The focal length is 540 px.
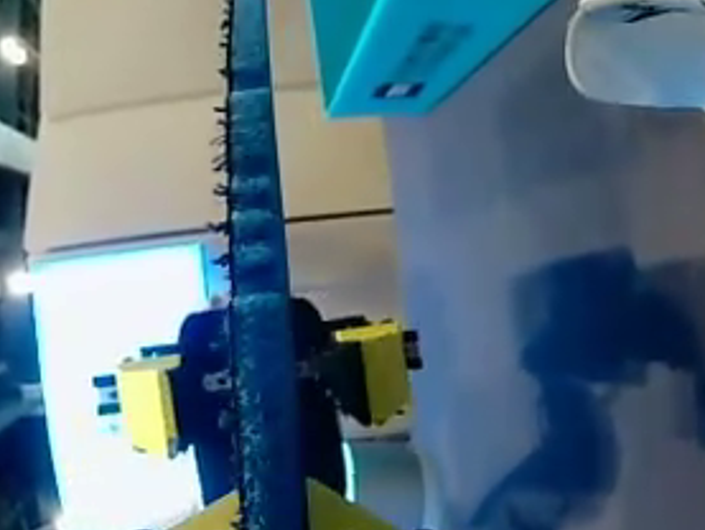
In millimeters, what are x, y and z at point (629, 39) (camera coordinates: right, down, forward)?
(73, -58, 117)

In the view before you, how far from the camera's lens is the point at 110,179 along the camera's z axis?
1.883 m

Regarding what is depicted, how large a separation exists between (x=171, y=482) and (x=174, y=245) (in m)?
0.846

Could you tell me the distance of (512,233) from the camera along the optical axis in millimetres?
526

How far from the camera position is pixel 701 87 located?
13.1 centimetres

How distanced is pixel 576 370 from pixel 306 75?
6.132 feet

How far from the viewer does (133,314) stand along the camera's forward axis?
1750 millimetres

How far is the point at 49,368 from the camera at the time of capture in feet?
5.466

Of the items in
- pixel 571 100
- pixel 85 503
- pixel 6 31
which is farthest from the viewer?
pixel 6 31

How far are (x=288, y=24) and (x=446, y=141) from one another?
169.2 centimetres

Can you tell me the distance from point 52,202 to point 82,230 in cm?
18.6

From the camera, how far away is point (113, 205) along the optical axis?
186.3 cm

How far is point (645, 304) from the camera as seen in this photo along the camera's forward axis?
33.7 cm

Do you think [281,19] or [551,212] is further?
[281,19]

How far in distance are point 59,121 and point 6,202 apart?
477.2cm

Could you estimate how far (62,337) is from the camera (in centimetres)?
168.8

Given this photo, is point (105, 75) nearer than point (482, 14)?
No

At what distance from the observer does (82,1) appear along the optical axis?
1956mm

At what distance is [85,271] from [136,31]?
1056mm

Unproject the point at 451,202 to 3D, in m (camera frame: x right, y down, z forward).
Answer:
(0.128, -0.080, 0.679)

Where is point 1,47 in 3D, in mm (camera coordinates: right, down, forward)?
(-4034, -2650, 4955)

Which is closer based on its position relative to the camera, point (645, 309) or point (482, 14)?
point (645, 309)

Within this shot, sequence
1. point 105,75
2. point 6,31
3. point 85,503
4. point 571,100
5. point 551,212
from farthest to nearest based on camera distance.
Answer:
1. point 6,31
2. point 105,75
3. point 85,503
4. point 551,212
5. point 571,100
